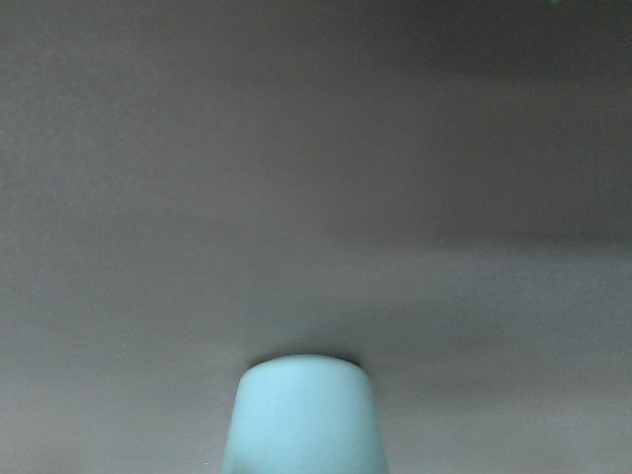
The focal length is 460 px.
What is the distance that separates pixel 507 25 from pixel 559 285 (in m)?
0.09

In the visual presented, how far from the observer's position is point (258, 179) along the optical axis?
3.40 inches

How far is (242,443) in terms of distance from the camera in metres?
0.16

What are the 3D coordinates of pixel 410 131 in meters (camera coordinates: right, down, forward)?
(0.016, -0.018, 0.077)

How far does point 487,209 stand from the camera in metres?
0.10

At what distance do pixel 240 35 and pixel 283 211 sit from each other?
0.130ft

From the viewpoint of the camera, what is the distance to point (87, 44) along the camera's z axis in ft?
0.21

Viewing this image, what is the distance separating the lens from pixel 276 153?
0.08 m

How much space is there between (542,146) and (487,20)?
0.03 meters

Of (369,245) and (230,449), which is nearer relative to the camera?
(369,245)

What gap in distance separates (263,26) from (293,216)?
1.67 inches

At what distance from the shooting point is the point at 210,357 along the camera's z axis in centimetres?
16.7

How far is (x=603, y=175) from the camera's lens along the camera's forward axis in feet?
0.29

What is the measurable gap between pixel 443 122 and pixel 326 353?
4.35 inches

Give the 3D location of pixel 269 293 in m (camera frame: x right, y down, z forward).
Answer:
(-0.013, 0.015, 0.126)

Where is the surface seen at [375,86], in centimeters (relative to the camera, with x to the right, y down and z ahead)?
(0.9, -2.3, 7.0)

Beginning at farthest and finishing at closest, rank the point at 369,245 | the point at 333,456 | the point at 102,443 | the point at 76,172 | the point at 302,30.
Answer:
the point at 102,443 > the point at 333,456 > the point at 369,245 > the point at 76,172 > the point at 302,30

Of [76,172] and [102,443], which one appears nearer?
[76,172]

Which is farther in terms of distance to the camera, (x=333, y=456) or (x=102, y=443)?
(x=102, y=443)

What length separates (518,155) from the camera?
0.08 meters

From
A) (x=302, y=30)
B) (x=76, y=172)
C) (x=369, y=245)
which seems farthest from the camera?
(x=369, y=245)

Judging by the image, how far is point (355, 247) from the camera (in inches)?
4.21

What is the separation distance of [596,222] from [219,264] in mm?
87
